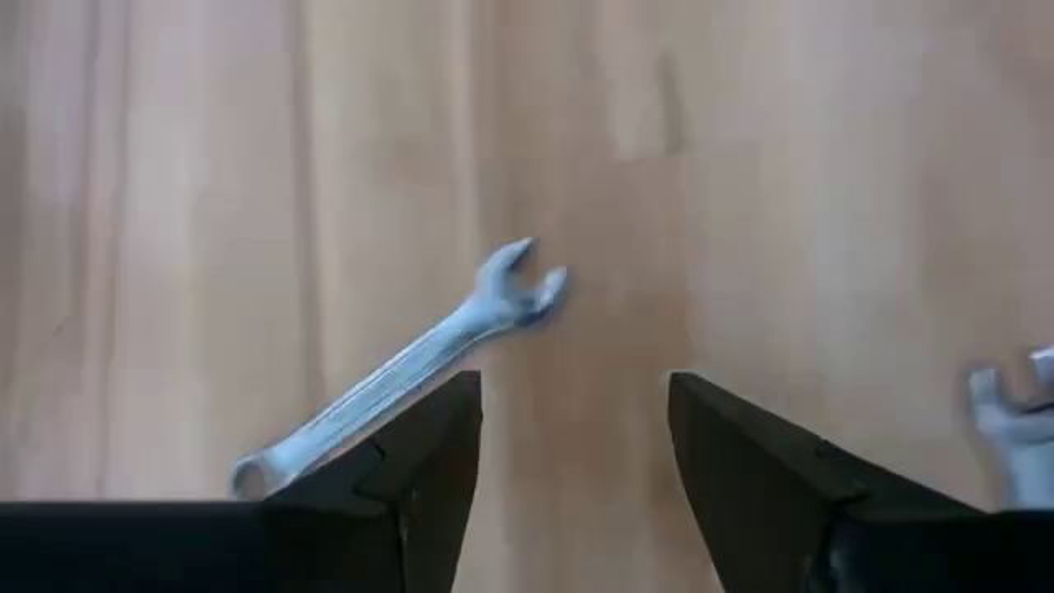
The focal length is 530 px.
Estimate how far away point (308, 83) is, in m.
0.156
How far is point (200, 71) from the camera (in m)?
0.164
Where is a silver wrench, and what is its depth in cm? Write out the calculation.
Location: (404, 366)
Edge pixels: (230, 477), (521, 283)
Size in the image = sqrt((521 - 230)**2 + (477 - 283)**2) = 350 px
Real size ~ 10.2 cm
Distance from the camera = focal length * real size / size in the image = 530 * 10.2 / 350 = 15.4 cm
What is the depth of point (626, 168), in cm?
13.8
